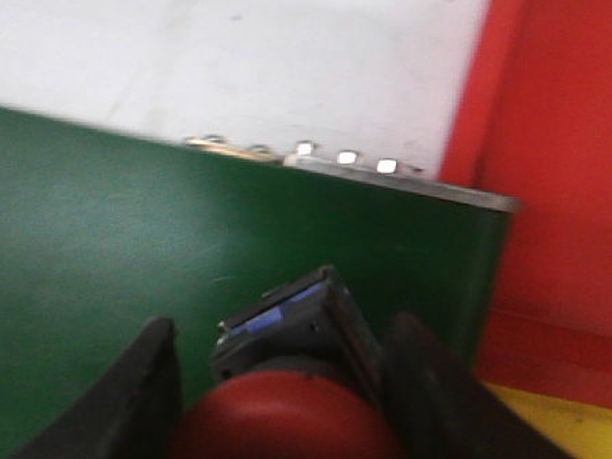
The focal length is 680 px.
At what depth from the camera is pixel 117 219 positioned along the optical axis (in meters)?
0.21

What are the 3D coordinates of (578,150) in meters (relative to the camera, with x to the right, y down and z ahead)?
(0.114, -0.033, 0.289)

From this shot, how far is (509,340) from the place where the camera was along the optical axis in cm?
26.8

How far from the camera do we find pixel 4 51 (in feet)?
0.90

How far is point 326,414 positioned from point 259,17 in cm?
22.3

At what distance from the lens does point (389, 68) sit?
0.935 feet

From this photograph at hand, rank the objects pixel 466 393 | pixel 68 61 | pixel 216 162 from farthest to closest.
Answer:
pixel 68 61 → pixel 216 162 → pixel 466 393

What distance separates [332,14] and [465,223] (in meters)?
0.12

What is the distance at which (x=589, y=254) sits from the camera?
290 mm

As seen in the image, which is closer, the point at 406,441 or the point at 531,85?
the point at 406,441

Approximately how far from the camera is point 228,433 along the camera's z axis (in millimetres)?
92

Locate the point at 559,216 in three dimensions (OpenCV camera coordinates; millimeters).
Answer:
(105, -6, 288)

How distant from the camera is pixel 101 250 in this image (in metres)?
0.21

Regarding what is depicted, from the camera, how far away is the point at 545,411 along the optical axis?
29.2 cm

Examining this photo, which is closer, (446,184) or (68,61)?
(446,184)

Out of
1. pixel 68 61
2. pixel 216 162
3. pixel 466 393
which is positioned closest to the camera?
pixel 466 393

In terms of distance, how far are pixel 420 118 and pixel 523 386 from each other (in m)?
0.11

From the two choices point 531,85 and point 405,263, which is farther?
point 531,85

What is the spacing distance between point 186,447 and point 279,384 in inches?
0.59

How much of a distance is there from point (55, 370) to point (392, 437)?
0.15 metres

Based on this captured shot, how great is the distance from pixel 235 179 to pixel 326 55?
0.318 ft

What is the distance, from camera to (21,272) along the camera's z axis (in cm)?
21.1

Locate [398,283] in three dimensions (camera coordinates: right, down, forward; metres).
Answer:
(0.029, 0.017, 0.219)
